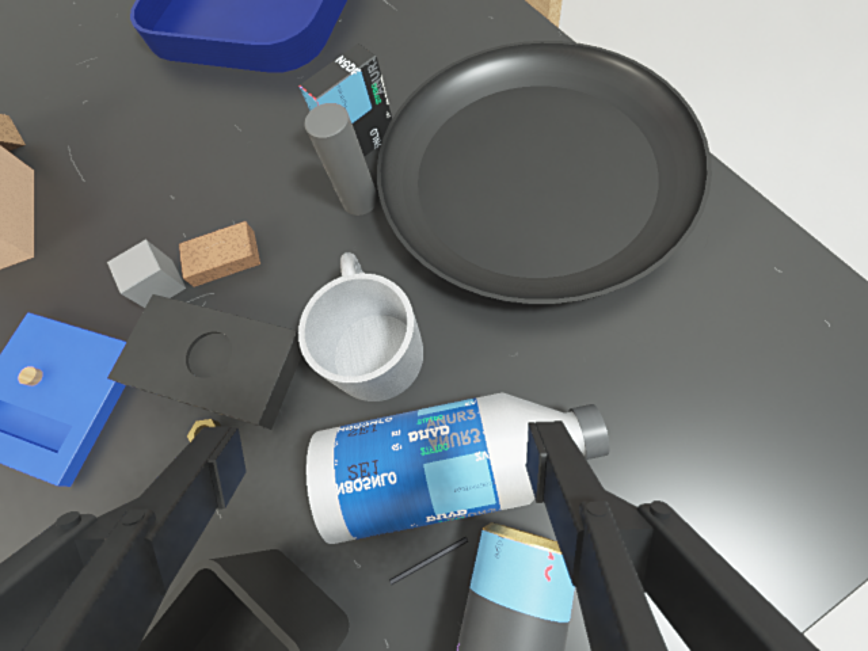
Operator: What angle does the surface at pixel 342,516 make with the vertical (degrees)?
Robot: 51°
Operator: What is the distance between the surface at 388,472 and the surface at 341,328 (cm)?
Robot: 12.8 centimetres
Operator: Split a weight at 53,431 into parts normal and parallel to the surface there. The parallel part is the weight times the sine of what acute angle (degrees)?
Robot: 0°
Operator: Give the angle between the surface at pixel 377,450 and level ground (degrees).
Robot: 16°
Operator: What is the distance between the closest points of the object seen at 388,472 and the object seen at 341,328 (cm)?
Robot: 1.9 centimetres
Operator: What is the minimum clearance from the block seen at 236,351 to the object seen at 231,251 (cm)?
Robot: 1.9 centimetres
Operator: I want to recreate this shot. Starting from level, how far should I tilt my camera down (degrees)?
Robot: 67°
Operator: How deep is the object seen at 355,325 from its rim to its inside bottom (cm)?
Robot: 5.5 centimetres
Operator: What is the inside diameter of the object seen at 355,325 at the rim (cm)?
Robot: 6.5 centimetres
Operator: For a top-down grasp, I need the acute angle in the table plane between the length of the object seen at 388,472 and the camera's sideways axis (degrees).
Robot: 11°
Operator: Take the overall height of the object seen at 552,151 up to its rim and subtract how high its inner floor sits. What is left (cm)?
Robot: 2.0 centimetres
